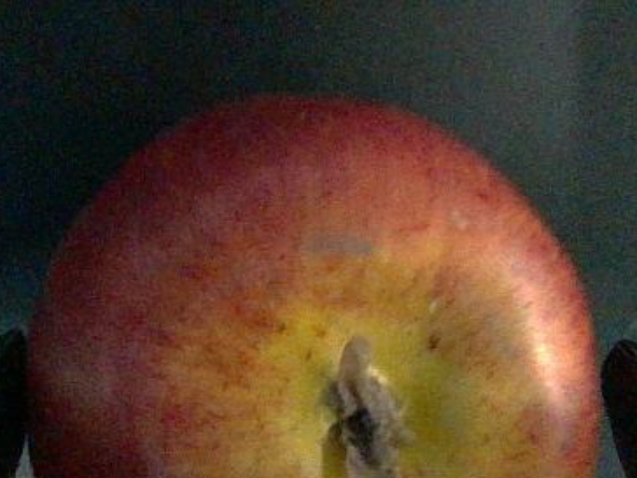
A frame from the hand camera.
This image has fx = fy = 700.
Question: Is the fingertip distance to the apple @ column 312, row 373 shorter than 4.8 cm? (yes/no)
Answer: yes

